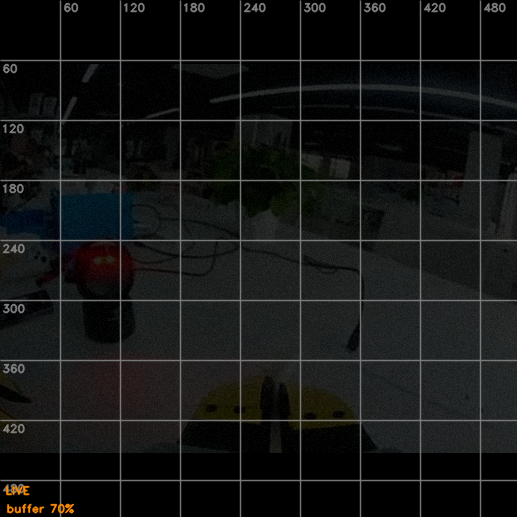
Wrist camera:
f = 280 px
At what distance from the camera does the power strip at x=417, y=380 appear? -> roughly 32.0 cm
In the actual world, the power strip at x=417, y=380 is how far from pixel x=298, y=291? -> roughly 30.9 cm
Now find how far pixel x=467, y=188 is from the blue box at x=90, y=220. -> roughly 528.7 cm
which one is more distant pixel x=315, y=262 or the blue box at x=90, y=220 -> pixel x=315, y=262
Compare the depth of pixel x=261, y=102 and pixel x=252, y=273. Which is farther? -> pixel x=261, y=102
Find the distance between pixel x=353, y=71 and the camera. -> roughly 301.5 cm
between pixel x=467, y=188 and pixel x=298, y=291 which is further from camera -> pixel x=467, y=188
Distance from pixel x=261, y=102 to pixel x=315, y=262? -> roughly 519.7 cm
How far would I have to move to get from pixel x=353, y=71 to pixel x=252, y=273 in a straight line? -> roughly 376.2 cm
